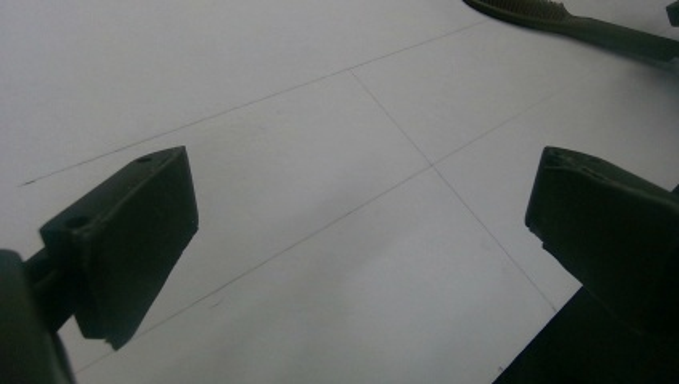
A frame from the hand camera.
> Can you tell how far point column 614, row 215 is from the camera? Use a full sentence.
Point column 614, row 215 is at a depth of 6.5 centimeters.
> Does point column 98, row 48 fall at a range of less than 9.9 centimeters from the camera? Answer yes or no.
No
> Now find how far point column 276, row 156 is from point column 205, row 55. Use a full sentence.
The real-world distance between point column 205, row 55 and point column 276, row 156 is approximately 9.0 centimeters.
